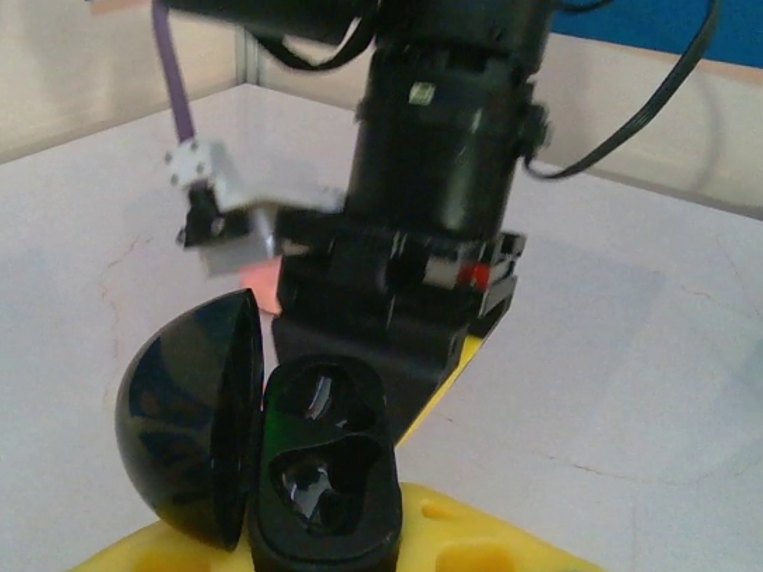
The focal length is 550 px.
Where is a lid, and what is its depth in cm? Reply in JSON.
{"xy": [188, 419], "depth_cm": 6.4}
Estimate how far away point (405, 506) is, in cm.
7.7
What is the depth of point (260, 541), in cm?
6.6
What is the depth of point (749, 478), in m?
0.301
